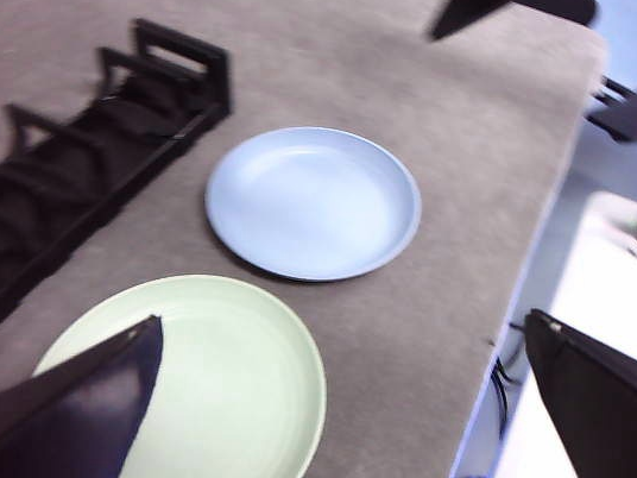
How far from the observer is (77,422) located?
0.324 feet

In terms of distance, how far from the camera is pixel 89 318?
415 millimetres

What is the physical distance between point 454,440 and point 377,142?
33.2 centimetres

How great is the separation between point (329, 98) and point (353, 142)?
4.16 inches

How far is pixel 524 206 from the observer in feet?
1.81

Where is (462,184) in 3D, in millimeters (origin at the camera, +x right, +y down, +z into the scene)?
(154, -58, 567)

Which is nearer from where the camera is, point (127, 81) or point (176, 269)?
point (176, 269)

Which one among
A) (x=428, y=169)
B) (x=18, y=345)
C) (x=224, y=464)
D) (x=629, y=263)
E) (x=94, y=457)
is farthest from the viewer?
(x=428, y=169)

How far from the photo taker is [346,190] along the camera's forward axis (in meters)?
0.55

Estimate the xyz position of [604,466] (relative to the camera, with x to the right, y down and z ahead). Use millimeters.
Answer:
(54, 43, 101)

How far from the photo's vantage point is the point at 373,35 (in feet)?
2.46

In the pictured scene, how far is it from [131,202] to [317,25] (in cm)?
39.4

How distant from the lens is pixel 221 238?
0.48 metres

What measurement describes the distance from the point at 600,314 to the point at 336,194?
0.27 m

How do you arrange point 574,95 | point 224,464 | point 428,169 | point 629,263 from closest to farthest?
point 224,464
point 629,263
point 428,169
point 574,95

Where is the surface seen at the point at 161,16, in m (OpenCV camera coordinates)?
(-0.215, -0.305, 0.744)

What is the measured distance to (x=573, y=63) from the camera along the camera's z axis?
29.02 inches

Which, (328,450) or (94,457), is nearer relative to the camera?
(94,457)

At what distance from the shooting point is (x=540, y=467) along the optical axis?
15.31 inches

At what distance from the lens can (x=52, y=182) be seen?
0.51 meters

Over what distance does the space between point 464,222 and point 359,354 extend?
185 millimetres

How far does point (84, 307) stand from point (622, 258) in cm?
48.9

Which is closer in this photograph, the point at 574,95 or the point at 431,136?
the point at 431,136
